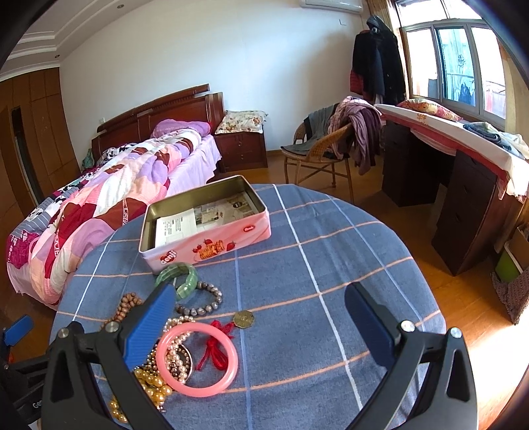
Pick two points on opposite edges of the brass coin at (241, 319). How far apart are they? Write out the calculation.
Real size ~ 2.3 cm
Endpoints: (233, 322), (254, 317)
Size in the image = sqrt((254 - 233)**2 + (322 - 317)**2) = 22 px
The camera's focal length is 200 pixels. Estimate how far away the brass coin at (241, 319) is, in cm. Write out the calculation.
Distance = focal length * real size / size in the image = 200 * 2.3 / 22 = 20.9 cm
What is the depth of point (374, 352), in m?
0.06
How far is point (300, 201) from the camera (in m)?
0.37
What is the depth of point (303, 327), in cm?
18.5
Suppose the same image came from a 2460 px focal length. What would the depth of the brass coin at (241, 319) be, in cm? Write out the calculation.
Distance = focal length * real size / size in the image = 2460 * 2.3 / 22 = 257.2 cm
